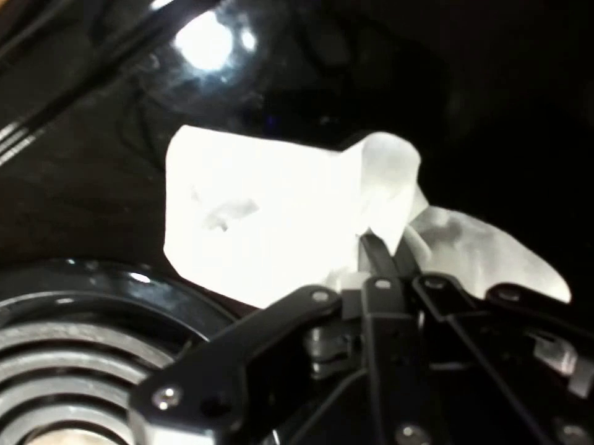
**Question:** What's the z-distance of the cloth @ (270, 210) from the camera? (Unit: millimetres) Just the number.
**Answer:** 168

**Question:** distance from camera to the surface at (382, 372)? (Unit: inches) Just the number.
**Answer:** 3.3

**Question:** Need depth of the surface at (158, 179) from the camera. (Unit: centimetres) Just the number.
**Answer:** 17.2

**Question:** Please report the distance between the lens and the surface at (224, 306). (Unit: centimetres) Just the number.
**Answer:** 18.2

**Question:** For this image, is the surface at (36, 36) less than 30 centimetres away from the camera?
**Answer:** Yep

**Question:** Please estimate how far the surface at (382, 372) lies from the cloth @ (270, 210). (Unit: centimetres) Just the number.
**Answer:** 9.4

